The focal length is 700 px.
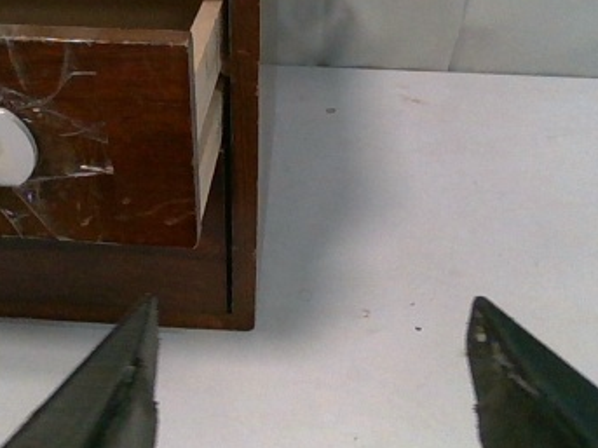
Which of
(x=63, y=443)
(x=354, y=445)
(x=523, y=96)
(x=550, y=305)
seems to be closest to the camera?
(x=63, y=443)

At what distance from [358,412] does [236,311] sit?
0.260 feet

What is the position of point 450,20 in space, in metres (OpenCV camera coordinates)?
(0.136, -0.184, 0.622)

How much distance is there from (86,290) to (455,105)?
378 millimetres

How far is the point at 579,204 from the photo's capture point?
496 mm

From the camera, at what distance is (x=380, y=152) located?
540 mm

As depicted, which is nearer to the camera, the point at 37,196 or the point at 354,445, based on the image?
the point at 37,196

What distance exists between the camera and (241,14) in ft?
0.882

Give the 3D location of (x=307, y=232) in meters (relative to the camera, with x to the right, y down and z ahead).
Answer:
(0.005, 0.005, 0.457)

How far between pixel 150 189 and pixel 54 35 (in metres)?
0.059

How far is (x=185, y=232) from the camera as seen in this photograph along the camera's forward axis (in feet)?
0.785

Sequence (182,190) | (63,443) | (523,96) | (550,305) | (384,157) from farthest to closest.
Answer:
(523,96)
(384,157)
(550,305)
(182,190)
(63,443)

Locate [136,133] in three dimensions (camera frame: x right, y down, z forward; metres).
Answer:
(-0.051, -0.029, 0.215)

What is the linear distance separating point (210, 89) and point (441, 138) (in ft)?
1.114

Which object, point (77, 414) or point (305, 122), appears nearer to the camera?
point (77, 414)

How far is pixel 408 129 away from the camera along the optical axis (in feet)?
1.876

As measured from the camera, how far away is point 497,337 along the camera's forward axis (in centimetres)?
9.6

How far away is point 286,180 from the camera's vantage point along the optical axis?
504mm

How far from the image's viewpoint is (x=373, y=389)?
0.354 m

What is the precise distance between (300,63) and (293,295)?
0.321 metres

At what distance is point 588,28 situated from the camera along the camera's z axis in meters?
0.624

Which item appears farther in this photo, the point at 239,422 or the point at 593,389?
the point at 239,422

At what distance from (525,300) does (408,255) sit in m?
0.072
